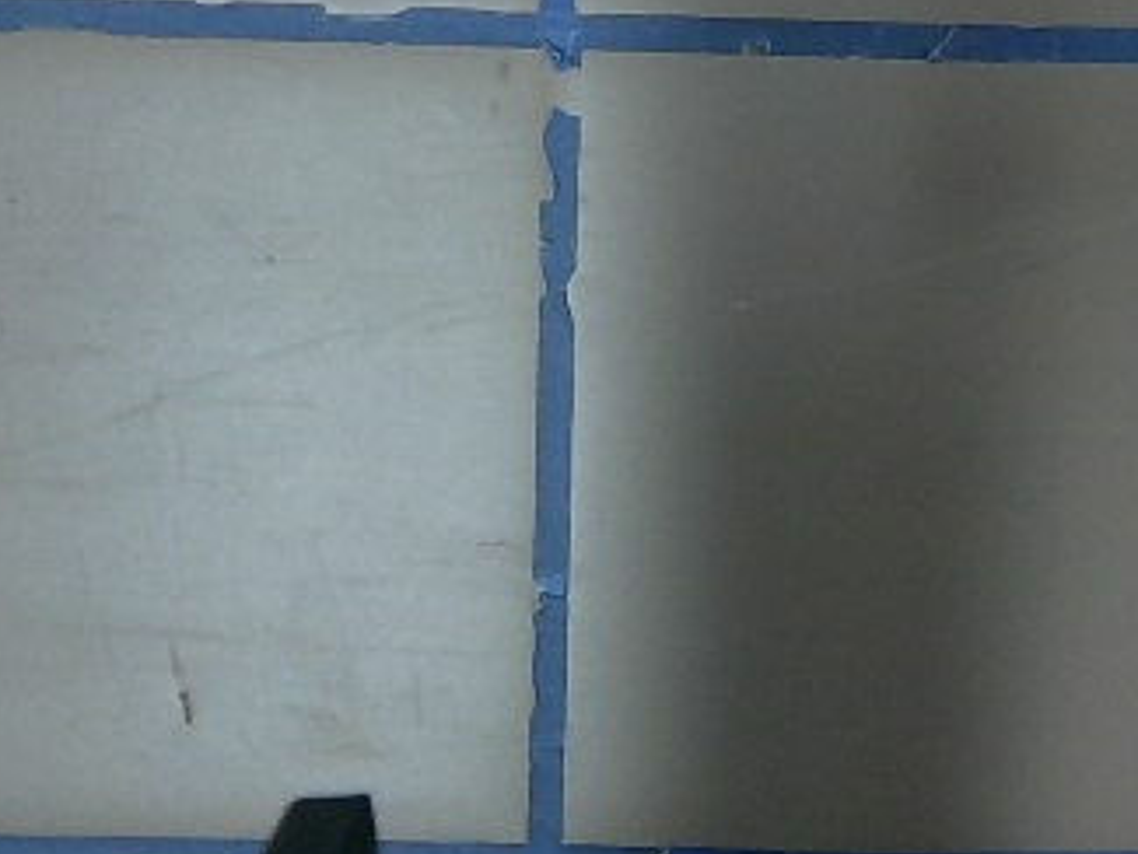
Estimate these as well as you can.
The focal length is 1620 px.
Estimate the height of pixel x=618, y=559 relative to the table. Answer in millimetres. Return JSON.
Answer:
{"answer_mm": 0}
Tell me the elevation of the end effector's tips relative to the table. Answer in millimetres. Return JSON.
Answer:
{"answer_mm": 292}
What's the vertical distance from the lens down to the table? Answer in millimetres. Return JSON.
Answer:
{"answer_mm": 443}
